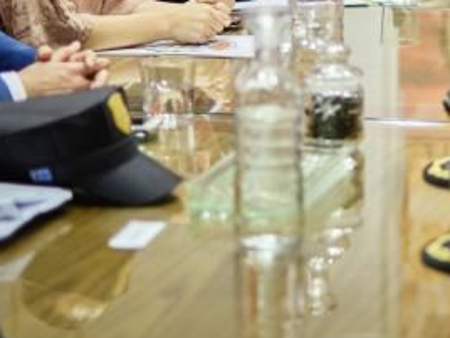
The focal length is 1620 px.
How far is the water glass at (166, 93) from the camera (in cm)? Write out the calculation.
Endpoints: (166, 56), (166, 129)
Real span ≈ 11.3 cm
Span in pixels = 129 − 56 = 73 px
Depth = focal length × real span ÷ span in pixels = 1620 × 11.3 ÷ 73 = 250.8 cm
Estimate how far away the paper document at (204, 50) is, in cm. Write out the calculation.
Endpoints: (103, 51), (252, 54)
Real span ≈ 28.4 cm
Span in pixels = √((252 − 103)² + (54 − 51)²) = 149 px
Depth = focal length × real span ÷ span in pixels = 1620 × 28.4 ÷ 149 = 308.8 cm
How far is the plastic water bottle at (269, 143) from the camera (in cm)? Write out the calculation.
Endpoints: (269, 3), (269, 253)
Real span ≈ 27.7 cm
Span in pixels = 253 − 3 = 250 px
Depth = focal length × real span ÷ span in pixels = 1620 × 27.7 ÷ 250 = 179.5 cm
